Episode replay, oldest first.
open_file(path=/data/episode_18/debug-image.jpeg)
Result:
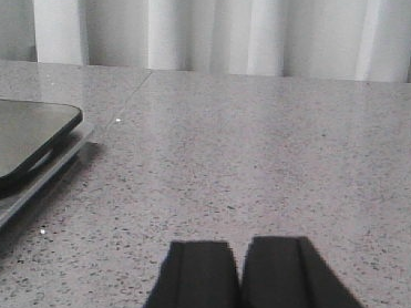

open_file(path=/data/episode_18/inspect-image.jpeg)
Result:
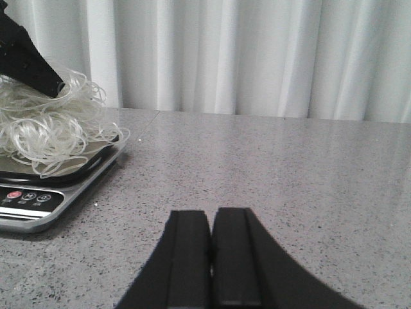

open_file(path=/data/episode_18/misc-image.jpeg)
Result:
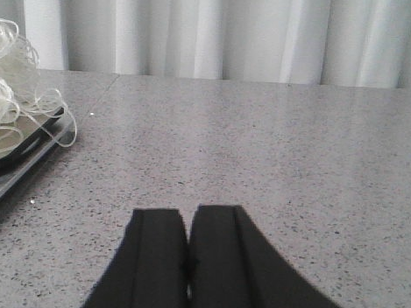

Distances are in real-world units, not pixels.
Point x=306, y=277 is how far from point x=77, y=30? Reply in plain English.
I get 56.8 cm.
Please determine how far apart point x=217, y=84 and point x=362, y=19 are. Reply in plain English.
Best guess: 24.9 cm.
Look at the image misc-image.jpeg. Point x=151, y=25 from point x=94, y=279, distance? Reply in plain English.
That's roughly 51.5 cm.
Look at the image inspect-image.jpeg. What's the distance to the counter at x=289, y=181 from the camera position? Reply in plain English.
39.7 cm, roughly.
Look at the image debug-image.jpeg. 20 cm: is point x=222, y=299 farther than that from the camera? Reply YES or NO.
NO.
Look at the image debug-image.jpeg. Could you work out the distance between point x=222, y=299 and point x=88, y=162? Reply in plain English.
roughly 35.6 cm
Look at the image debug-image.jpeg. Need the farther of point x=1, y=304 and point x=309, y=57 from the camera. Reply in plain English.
My answer is point x=309, y=57.
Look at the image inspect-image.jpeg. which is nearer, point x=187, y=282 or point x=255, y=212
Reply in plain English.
Point x=187, y=282 is closer to the camera.
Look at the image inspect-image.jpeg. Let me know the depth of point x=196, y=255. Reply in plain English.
It's about 8.1 cm away.
